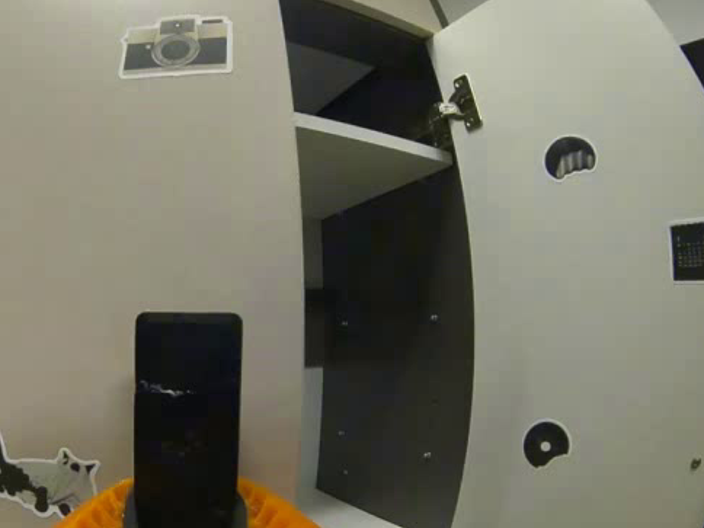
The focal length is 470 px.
point x=201, y=114 camera depth = 201 millimetres.
depth to point x=96, y=70 = 198 millimetres.
lens-to-point x=429, y=115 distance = 463 millimetres.
